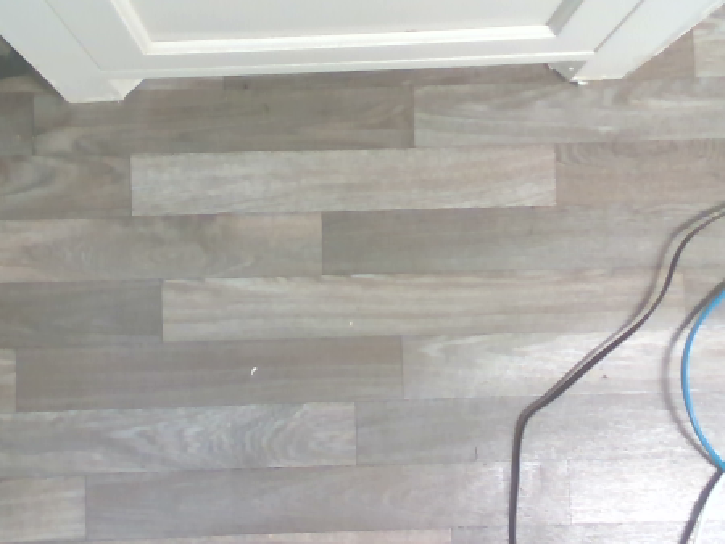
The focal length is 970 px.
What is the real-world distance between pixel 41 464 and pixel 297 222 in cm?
35.5

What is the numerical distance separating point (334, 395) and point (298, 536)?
146 mm

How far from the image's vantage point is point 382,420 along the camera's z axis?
3.280 ft

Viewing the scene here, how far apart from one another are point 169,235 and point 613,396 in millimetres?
483

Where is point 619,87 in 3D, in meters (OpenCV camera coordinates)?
(0.268, -0.193, 1.037)

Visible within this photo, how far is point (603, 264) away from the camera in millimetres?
1021

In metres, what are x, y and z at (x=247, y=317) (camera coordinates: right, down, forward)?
(-0.118, 0.047, 0.997)

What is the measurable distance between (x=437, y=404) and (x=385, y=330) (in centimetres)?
9.2

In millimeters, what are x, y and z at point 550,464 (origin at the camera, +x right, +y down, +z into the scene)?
(190, 196, 1006)

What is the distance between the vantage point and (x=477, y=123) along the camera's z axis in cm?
102.4

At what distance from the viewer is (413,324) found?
39.62 inches

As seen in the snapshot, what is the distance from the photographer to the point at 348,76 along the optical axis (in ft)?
3.340

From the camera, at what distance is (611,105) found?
3.391ft

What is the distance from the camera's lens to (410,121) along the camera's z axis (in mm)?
1019

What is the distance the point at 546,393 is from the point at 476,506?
0.135 metres

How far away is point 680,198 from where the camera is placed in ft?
3.378

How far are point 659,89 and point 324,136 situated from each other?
0.353 meters

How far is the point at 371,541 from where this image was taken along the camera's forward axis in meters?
0.992
